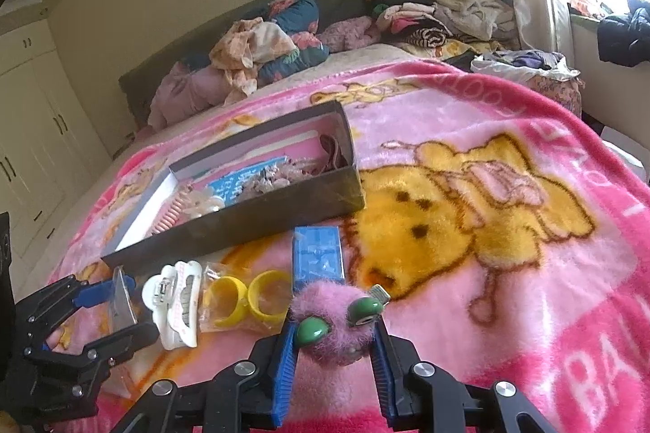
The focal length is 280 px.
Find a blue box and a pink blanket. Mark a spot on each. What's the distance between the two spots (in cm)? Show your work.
Blue box: pixel (317, 246), depth: about 16.8 cm
Pink blanket: pixel (527, 262), depth: about 13.3 cm
Gap in the image plane: about 12.4 cm
Depth gap = 16.8 - 13.3 = 3.5 cm
Distance = sqrt(gap in the image plane^2 + depth gap^2) = sqrt(12.4^2 + 3.5^2) = 12.9 cm
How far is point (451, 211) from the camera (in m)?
0.19
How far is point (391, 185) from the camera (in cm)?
23.1
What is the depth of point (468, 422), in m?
0.06
